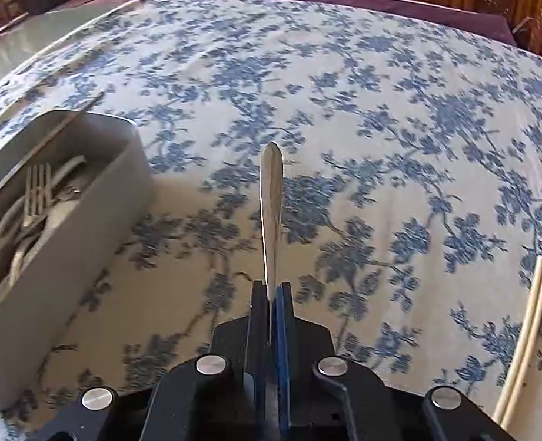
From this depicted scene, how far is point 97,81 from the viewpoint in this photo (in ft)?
1.28

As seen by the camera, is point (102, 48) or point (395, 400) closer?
point (395, 400)

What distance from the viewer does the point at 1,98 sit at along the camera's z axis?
41.3cm

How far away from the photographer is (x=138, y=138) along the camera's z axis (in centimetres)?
22.0

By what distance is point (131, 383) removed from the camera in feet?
0.55

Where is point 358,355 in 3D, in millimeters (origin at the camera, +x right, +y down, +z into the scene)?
(45, 71, 177)

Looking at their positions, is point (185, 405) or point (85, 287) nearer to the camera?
point (185, 405)

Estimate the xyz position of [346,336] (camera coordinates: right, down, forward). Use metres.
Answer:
(0.040, 0.062, 0.184)

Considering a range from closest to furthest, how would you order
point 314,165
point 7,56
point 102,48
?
point 314,165
point 102,48
point 7,56

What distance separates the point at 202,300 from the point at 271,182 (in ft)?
0.28

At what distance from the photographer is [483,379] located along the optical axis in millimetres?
158

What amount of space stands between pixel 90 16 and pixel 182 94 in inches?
20.75

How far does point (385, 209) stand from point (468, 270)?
71 mm

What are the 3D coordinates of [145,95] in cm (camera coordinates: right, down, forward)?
(-13.6, -13.4, 35.9)

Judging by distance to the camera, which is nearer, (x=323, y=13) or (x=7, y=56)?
(x=323, y=13)

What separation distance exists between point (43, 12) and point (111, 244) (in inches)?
67.80

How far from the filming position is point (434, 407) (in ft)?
0.21

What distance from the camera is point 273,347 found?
94 mm

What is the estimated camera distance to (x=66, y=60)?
47.0 cm

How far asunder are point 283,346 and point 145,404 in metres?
0.04

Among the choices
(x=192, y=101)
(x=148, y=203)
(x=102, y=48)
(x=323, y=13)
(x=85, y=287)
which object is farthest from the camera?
(x=323, y=13)

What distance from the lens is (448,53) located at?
0.41 meters

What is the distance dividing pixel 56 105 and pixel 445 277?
17.38 inches
